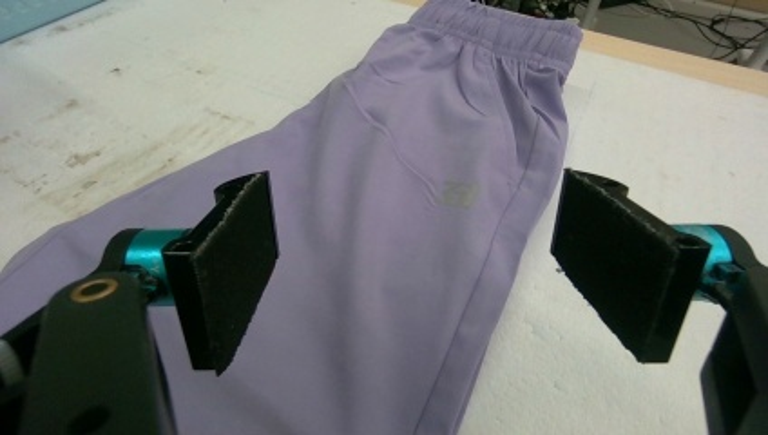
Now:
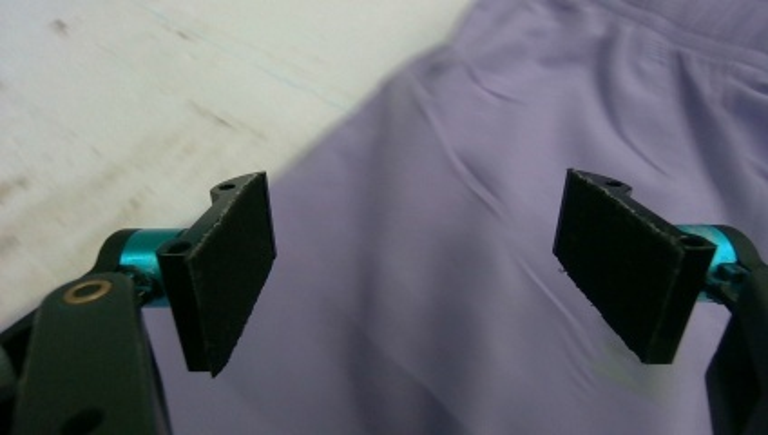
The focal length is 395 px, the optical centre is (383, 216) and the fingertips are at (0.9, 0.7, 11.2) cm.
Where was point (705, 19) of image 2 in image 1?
[510, 39]
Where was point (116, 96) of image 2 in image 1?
[156, 107]
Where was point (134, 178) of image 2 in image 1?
[170, 148]
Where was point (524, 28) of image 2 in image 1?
[409, 49]
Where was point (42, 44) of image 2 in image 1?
[106, 81]
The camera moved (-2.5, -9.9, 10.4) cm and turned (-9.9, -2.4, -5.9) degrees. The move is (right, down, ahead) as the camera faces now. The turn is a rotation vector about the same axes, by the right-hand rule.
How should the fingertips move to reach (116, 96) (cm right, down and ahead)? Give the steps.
Same point in image 1: (156, 107)
Lens distortion: small
Without the rotation = (156, 107) rotated by (9.9, 2.4, 5.9) degrees = (179, 9)
Disparity in y = 9 - 96 = -87 px
Pixels from centre = 9 - 216 = -207 px
Depth = (focal length * move down - pixels from centre * move ahead) / disparity = (395 * (-9.9) - (-207) * 10.4) / (-87) = (-3910.5 - (-2152.8)) / (-87) = -1757.7 / (-87) = 20.2 cm
Right of the camera: about -13.8 cm
Down from the camera: about -6.2 cm
From the fingertips = (right, down, depth) - fingertips = (-13.8, -6.2, 20.2) - (0.9, 0.7, 11.2) = (-14.7, -6.9, 9.0) cm
Between the fingers? no
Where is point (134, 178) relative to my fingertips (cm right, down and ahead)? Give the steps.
Same point in image 1: (170, 148)
Lens distortion: small
Without the rotation = (170, 148) rotated by (9.9, 2.4, 5.9) degrees = (193, 55)
Disparity in y = 55 - 178 = -123 px
Pixels from centre = 55 - 216 = -161 px
Depth = (focal length * move down - pixels from centre * move ahead) / disparity = (395 * (-9.9) - (-161) * 10.4) / (-123) = (-3910.5 - (-1674.4)) / (-123) = -2236.1 / (-123) = 18.2 cm
Right of the camera = (x - centre x) * depth / focal length = (134 - 383) * 18.2 / 395 = -11.5 cm
Down from the camera = (y - centre y) * depth / focal length = (178 - 216) * 18.2 / 395 = -1.8 cm
From the fingertips = (right, down, depth) - fingertips = (-11.5, -1.8, 18.2) - (0.9, 0.7, 11.2) = (-12.4, -2.5, 7.0) cm
Between the fingers? no
